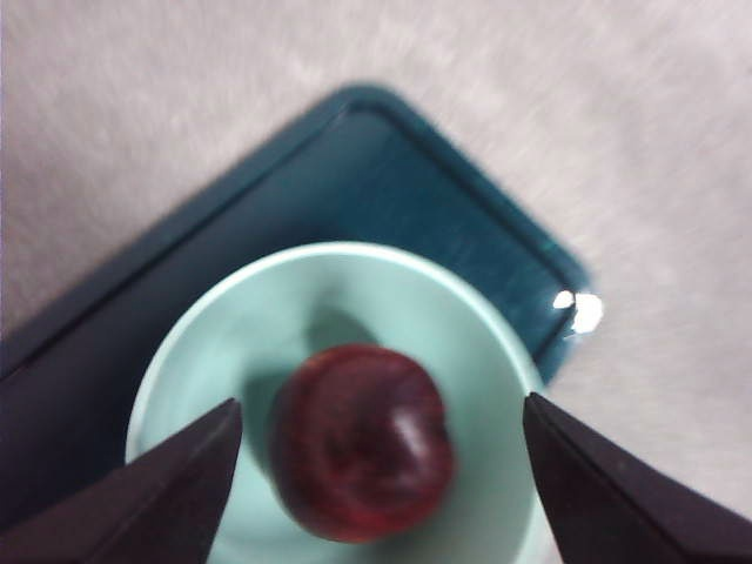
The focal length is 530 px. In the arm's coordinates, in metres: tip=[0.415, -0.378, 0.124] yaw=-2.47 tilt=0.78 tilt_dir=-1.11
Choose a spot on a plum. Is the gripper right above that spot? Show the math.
Plum: at (362, 442)
Going straight down, the gripper lands at: (362, 432)
Gap right in the image ~ 0.000 m
Gap up in the image ~ -0.003 m
Image right, in the arm's axes = (cos(yaw), sin(yaw)) = (cos(-2.47), sin(-2.47)) = (-0.783, -0.622)
Image up, in the arm's axes = (-sin(yaw), cos(yaw)) = (0.622, -0.783)
Move = gap right * image right + gap up * image up = 0.000 * (-0.783, -0.622) + (-0.003) * (0.622, -0.783) = (-0.002, 0.002) m
Goal = tip + move = (0.415, -0.378) + (-0.002, 0.002) = (0.413, -0.376) m
Distance to move = sqrt((-0.002)**2 + 0.002**2) = 0.003 m
Lined up (within 0.02 m)? 0.003 < 0.02, so yes
